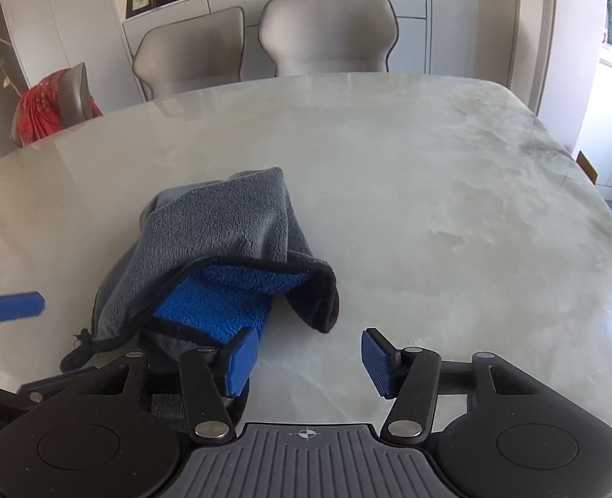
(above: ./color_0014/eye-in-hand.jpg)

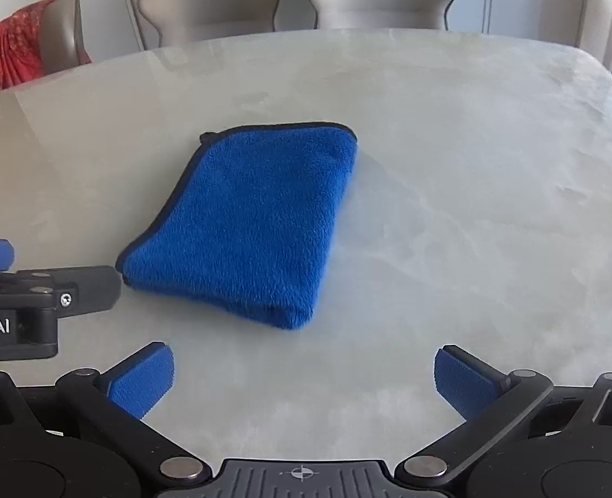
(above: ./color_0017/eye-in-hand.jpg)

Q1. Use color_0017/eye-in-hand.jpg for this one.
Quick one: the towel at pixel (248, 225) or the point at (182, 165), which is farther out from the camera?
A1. The point at (182, 165)

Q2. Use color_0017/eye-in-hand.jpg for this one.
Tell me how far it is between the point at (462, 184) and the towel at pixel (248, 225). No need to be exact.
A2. 7 inches

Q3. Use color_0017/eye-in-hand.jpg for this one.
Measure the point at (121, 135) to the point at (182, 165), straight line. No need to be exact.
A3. 5 inches

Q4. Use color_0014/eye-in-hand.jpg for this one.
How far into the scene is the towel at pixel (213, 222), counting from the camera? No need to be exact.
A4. 8 inches

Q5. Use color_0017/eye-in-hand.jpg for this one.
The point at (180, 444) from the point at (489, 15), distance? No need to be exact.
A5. 58 inches

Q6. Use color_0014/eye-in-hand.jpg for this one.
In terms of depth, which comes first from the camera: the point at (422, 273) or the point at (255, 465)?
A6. The point at (255, 465)

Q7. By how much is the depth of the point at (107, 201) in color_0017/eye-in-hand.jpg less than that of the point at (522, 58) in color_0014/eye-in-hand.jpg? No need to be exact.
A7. 22 inches

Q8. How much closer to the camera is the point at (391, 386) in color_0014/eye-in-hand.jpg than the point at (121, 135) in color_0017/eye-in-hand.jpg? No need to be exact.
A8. 14 inches

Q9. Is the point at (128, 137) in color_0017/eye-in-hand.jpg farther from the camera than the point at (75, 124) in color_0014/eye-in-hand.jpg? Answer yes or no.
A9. No

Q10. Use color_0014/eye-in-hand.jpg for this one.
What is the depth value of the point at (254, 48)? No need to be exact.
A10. 41 inches

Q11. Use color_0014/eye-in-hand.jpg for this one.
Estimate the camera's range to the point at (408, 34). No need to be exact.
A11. 40 inches

